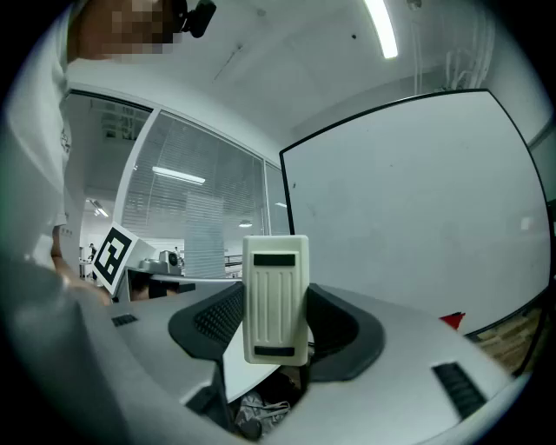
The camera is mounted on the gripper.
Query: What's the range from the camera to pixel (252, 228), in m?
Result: 1.325 m
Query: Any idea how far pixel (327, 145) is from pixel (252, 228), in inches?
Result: 41.0 in
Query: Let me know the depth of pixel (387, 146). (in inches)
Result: 13.5 in
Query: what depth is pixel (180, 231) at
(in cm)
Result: 80.9 cm
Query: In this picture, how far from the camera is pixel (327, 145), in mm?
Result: 484 mm
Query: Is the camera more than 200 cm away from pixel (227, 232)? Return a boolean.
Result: False
